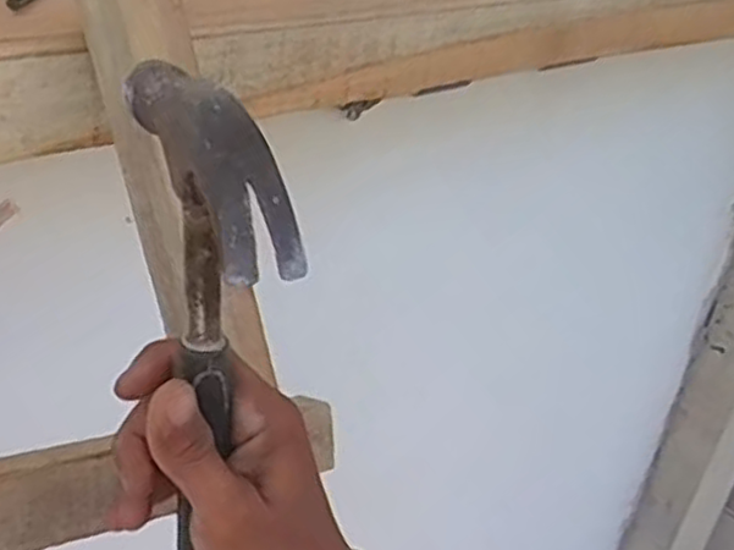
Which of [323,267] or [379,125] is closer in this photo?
[379,125]

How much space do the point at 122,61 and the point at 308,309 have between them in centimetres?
209.6

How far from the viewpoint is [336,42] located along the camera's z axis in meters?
0.598

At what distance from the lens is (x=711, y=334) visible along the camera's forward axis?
1902 millimetres

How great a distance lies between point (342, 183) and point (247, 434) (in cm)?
195.1

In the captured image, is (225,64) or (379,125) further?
(379,125)

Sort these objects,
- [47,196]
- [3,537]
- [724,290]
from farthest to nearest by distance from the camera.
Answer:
[724,290]
[47,196]
[3,537]

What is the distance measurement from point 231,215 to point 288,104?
356 millimetres

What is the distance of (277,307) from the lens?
8.268ft

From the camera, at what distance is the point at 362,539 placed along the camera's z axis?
2.733m

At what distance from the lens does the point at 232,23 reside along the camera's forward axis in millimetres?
533

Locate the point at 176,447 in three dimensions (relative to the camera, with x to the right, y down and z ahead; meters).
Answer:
(-0.068, 0.062, 0.292)

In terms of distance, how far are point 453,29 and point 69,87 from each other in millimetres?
322

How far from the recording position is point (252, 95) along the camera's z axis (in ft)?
1.827

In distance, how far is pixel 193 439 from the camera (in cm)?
29.8

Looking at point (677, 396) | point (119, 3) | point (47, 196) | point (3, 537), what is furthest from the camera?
point (677, 396)

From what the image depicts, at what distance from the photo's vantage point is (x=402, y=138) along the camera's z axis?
2.097 m

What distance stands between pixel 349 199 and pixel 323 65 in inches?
66.44

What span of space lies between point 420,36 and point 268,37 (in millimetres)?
149

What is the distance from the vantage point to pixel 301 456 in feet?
1.071

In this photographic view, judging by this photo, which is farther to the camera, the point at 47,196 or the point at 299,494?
the point at 47,196

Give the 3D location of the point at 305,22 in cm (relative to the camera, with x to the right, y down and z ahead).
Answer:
(-4.2, -17.2, 57.0)

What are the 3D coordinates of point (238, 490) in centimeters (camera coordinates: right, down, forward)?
(-4.8, 8.0, 30.2)
